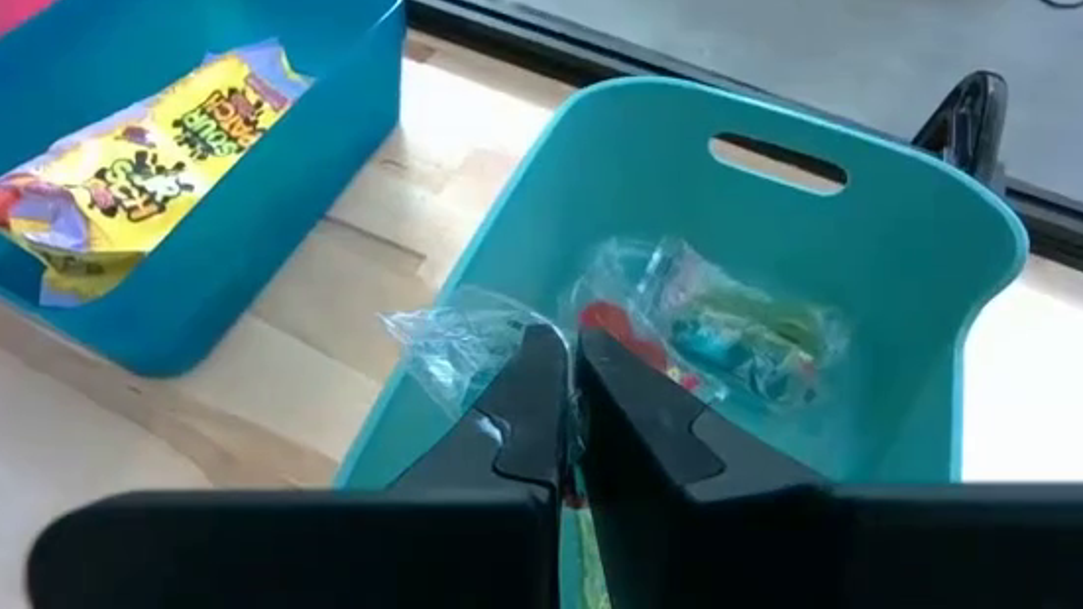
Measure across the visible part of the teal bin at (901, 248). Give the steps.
Physical size ≈ 14.5 cm
Edge pixels: (529, 155), (961, 353)
Size in pixels = √((961 − 529)² + (353 − 155)²) = 475 px
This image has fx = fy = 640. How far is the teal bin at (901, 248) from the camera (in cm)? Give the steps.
Distance = focal length × physical size / size in pixels = 640 × 14.5 / 475 = 19.5 cm
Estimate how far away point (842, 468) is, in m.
0.212
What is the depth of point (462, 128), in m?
0.312
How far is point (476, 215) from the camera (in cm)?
28.2
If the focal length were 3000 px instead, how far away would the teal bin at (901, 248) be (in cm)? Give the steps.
Distance = focal length × physical size / size in pixels = 3000 × 14.5 / 475 = 91.6 cm
